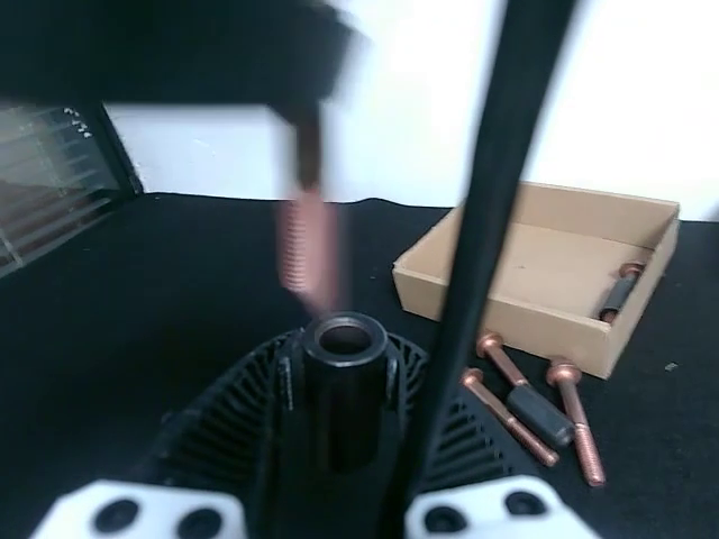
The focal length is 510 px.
the black sleeve located at (x=339, y=387) distance from viewpoint: 113 millimetres
the black sleeve located at (x=339, y=387) to pixel (x=618, y=115) straight line: 366 millimetres
further back: pixel (x=479, y=63) or pixel (x=563, y=394): pixel (x=479, y=63)
line length pixel (x=563, y=394) to pixel (x=618, y=17): 262 millimetres
pixel (x=618, y=17) camera range: 351 millimetres
measured depth of pixel (x=110, y=171): 646 millimetres
lens-to-pixel (x=522, y=398) distance: 267 millimetres
pixel (x=618, y=115) camera range: 388 millimetres
